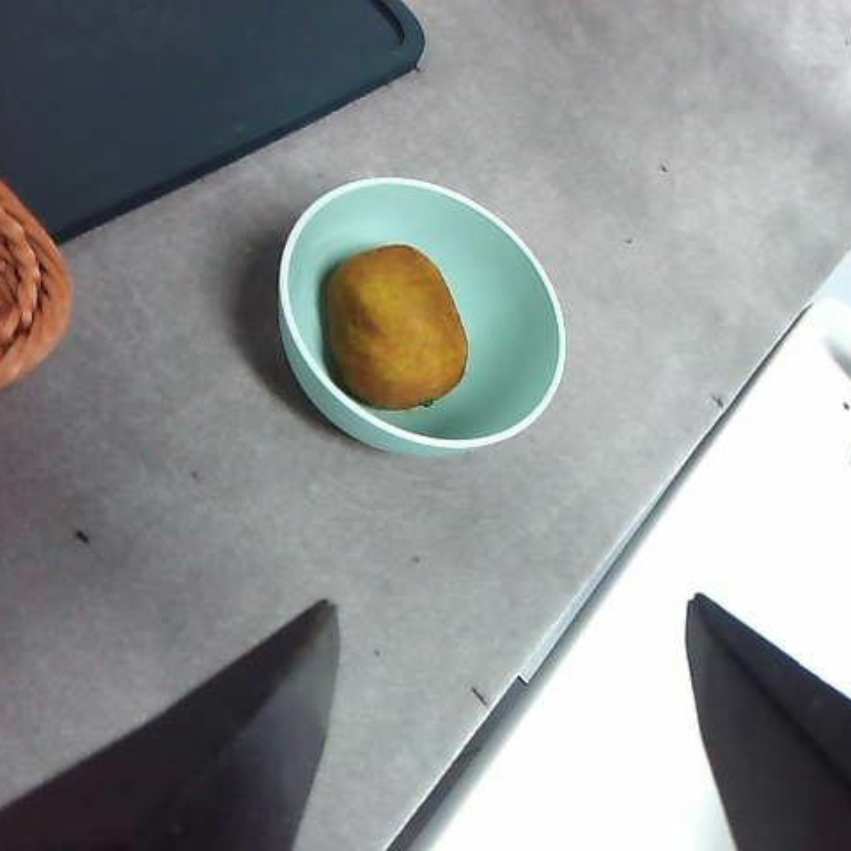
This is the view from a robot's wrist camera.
1. Give the distance from the end effector fingertips to the basket at (2, 288).
0.211 m
